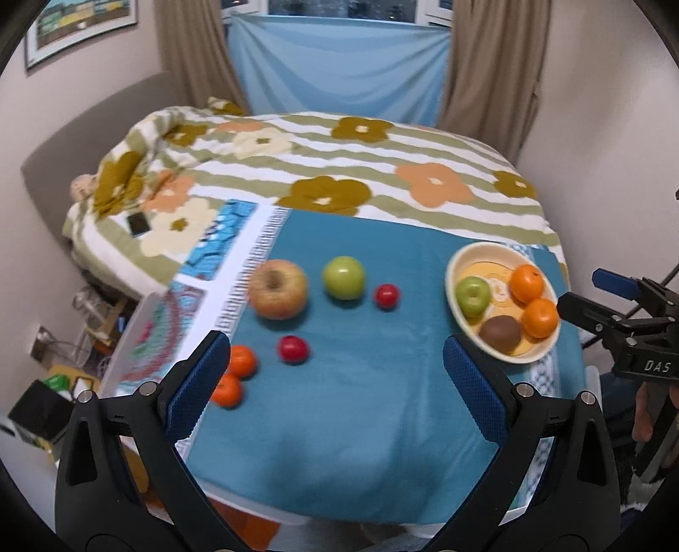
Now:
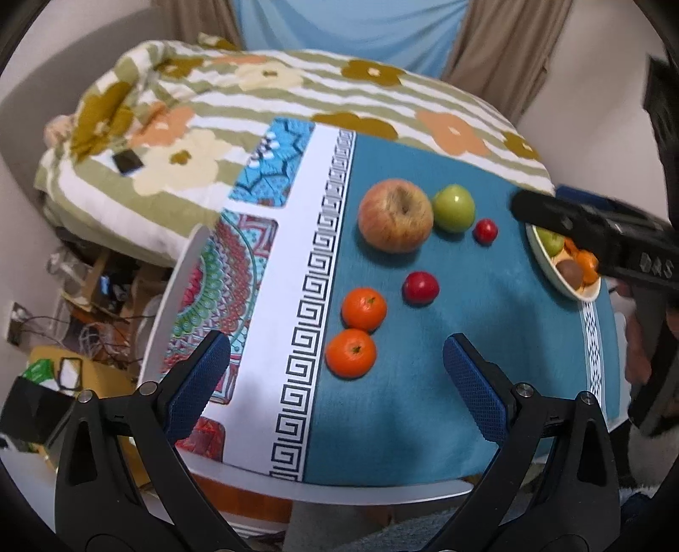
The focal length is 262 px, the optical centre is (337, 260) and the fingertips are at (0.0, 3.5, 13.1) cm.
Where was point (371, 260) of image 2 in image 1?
[263, 323]
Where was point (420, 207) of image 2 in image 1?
[287, 284]
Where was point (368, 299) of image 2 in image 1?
[241, 354]
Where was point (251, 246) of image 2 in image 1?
[184, 308]
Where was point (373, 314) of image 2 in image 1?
[243, 366]
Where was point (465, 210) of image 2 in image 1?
[350, 280]
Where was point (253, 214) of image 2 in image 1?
[191, 285]
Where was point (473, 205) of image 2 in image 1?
[362, 274]
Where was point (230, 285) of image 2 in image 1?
[167, 333]
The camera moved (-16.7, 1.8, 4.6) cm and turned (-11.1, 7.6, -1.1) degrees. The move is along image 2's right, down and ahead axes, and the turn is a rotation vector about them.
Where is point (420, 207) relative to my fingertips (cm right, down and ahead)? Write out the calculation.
Same point in image 1: (287, 284)
Lens distortion: small
Corrected for the turn = (287, 284) rotated by (11.1, -7.6, 1.1) degrees = (250, 232)
Parallax in x = 250 - 420 = -170 px
Pixels from centre = 250 - 337 = -87 px
Depth = (focal length * move right - pixels from centre * move ahead) / parallax = (262 * (-16.7) - (-87) * 4.6) / (-170) = (-4375.4 - (-400.2)) / (-170) = -3975.2 / (-170) = 23.4 cm
Right of the camera: about 7.7 cm
Down from the camera: about -4.9 cm
Offset = (right, down, depth) - fingertips = (7.7, -4.9, 23.4) - (0.0, 3.5, 13.1) = (7.7, -8.4, 10.3) cm
Is that point where the fingertips would close? no
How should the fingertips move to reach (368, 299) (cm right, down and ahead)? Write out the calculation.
Same point in image 1: (241, 354)
Lens distortion: too large to triangulate
Depth: about 20.2 cm
Right of the camera = (x - centre x) * depth / focal length = (368 - 337) * 20.2 / 262 = 2.4 cm
Down from the camera = (y - centre y) * depth / focal length = (299 - 260) * 20.2 / 262 = 3.0 cm
Offset = (right, down, depth) - fingertips = (2.4, 3.0, 20.2) - (0.0, 3.5, 13.1) = (2.4, -0.5, 7.1) cm
Is that point where the fingertips would close? no
